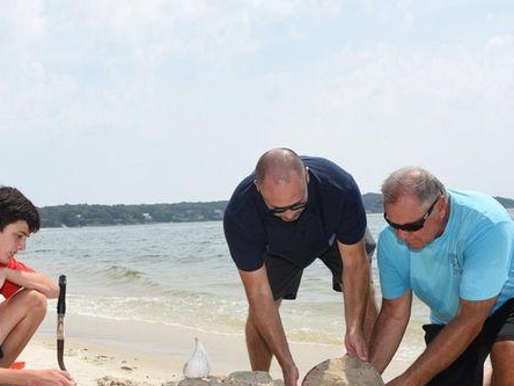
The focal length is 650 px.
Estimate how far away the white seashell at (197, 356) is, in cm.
354.9
